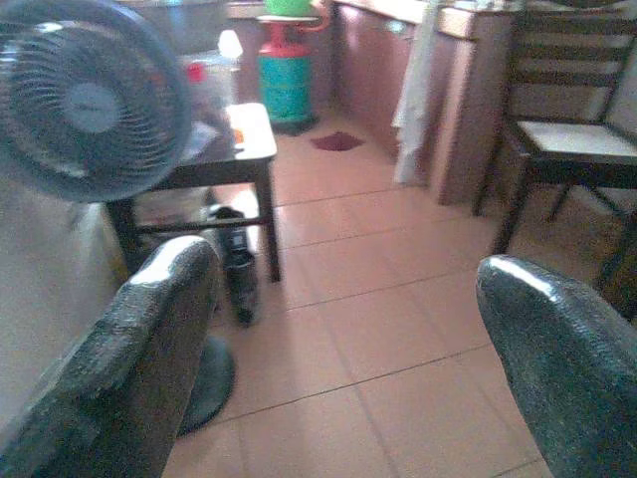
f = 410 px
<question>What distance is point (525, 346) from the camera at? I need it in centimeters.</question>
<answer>7.9</answer>
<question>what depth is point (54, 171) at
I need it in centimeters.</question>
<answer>52.1</answer>
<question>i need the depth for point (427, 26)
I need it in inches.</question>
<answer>55.9</answer>
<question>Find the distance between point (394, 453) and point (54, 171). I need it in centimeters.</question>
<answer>78.8</answer>
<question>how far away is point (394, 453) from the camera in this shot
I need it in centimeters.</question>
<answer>83.3</answer>
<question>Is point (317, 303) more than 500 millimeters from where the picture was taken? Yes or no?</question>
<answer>yes</answer>
